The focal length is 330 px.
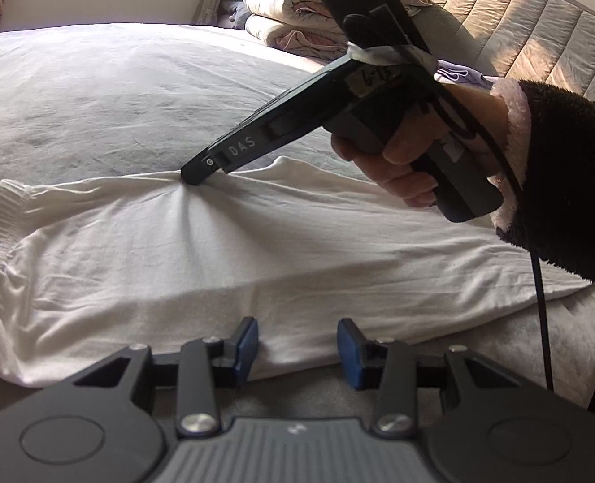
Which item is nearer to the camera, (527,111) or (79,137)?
(527,111)

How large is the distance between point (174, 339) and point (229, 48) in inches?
37.56

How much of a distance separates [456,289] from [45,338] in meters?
0.271

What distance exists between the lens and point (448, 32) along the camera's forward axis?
1049 millimetres

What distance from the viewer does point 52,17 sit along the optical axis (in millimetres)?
1448

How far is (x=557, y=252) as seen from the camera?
188 mm

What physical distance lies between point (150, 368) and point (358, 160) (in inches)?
7.06

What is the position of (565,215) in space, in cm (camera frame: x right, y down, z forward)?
(18.0, -1.8, 17.2)

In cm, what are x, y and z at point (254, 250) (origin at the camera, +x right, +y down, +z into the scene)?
(-2.7, 0.6, 20.8)

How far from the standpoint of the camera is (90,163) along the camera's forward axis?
0.240 metres

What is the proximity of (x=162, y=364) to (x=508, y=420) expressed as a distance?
0.306ft

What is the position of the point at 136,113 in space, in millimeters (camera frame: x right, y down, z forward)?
(-190, -152, 343)

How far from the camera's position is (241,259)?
0.199m

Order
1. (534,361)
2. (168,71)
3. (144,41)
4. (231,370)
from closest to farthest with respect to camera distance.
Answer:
(231,370), (534,361), (168,71), (144,41)

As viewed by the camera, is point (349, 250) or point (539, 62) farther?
point (539, 62)

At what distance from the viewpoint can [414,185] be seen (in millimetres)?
209

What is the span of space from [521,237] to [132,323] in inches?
10.26

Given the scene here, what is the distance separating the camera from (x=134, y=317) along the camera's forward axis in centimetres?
14.9

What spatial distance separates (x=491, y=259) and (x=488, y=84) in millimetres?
507

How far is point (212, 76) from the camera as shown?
0.540m

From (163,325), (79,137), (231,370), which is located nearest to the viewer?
(231,370)

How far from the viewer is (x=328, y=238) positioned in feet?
0.798

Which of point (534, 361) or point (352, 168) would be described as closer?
point (534, 361)
